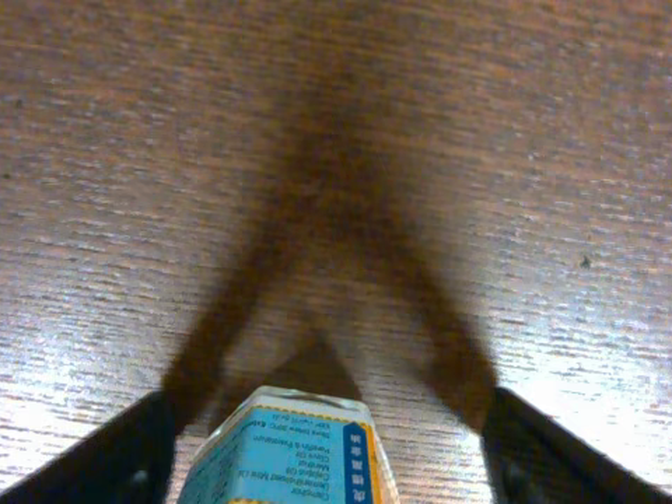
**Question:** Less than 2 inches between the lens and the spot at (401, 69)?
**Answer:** no

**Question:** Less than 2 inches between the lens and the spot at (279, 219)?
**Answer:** no

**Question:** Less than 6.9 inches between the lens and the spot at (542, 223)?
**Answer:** yes

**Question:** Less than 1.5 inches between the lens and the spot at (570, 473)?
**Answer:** no

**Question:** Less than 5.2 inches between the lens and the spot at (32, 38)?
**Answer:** yes

